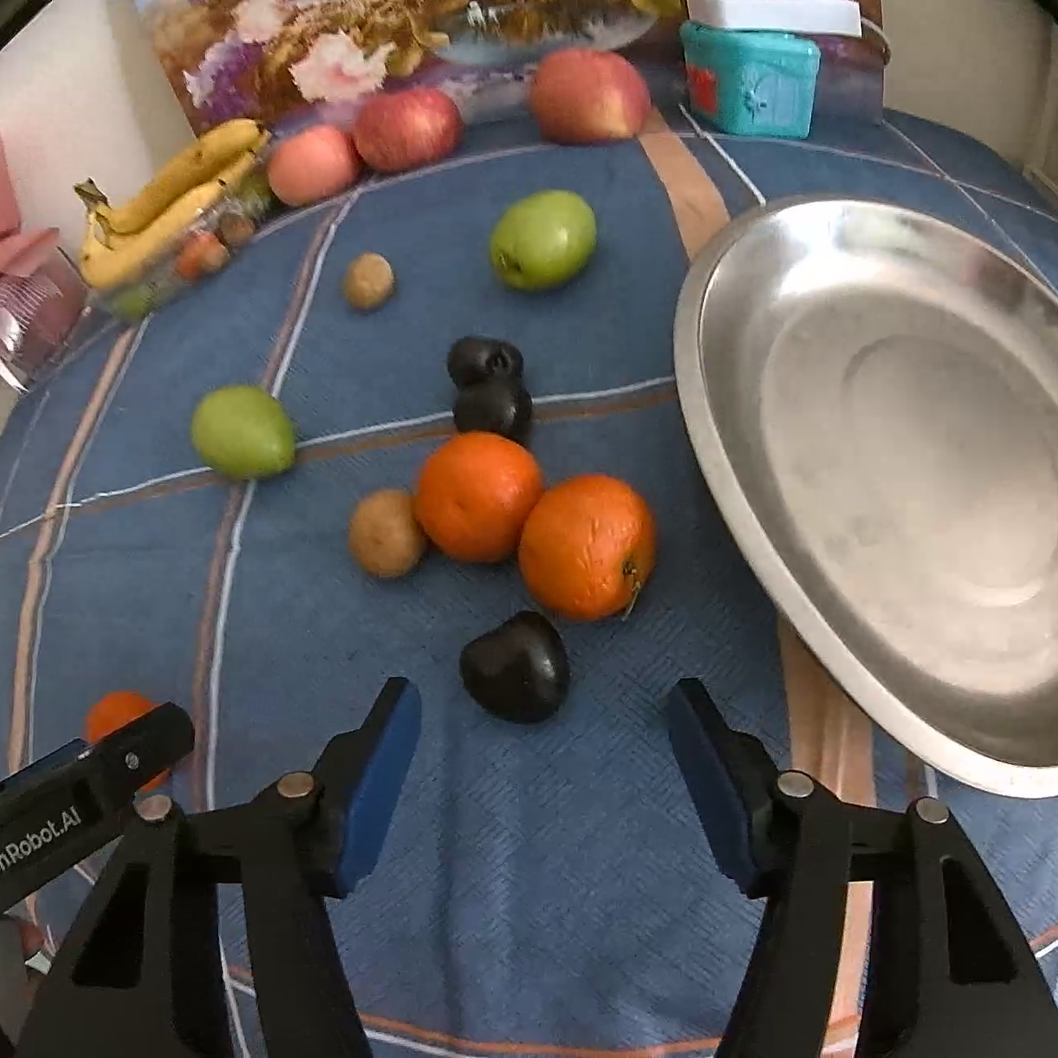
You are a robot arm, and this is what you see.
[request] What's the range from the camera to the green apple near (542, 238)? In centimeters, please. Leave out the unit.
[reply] 15.8
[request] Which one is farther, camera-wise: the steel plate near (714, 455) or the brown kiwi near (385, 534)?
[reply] brown kiwi
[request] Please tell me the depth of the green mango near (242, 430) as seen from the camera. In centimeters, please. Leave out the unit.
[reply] 15.5
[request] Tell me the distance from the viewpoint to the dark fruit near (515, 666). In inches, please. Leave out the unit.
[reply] 4.6
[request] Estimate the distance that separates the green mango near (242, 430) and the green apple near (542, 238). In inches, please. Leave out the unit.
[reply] 5.1
